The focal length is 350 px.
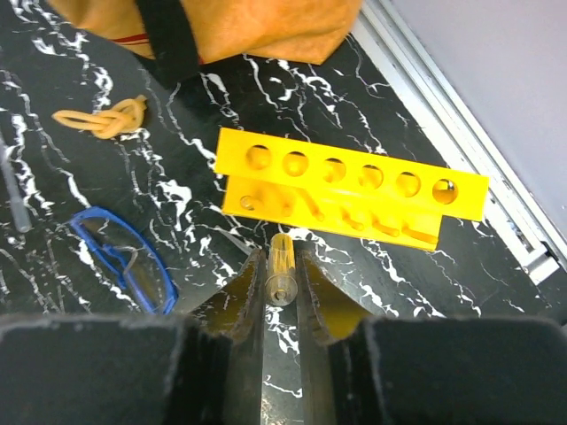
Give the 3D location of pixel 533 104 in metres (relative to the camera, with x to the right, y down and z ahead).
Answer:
(0.220, -0.099, 0.306)

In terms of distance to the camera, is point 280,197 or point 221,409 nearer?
point 221,409

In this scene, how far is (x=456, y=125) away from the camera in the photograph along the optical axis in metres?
0.403

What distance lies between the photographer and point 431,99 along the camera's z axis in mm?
397

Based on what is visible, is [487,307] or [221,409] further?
[487,307]

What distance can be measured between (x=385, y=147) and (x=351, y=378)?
361 mm

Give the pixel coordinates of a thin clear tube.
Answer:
(282, 254)

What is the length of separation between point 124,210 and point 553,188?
0.461 metres

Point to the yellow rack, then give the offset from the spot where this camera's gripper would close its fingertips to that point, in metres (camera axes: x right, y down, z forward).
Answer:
[350,190], offset (0.055, -0.041, 0.141)

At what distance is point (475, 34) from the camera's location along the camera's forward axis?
12.06 inches

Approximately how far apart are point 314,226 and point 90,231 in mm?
248

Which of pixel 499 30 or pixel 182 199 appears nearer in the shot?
pixel 499 30

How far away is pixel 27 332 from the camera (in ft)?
0.110

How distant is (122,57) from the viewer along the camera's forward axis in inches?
14.88

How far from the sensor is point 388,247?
38.2 cm

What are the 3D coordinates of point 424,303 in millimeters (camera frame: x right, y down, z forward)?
(153, 97, 384)

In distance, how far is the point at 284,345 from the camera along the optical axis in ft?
1.271

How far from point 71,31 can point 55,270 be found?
0.266m

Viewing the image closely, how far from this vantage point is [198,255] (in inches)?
15.13

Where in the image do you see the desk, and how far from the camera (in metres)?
(195, 159), 0.381 metres
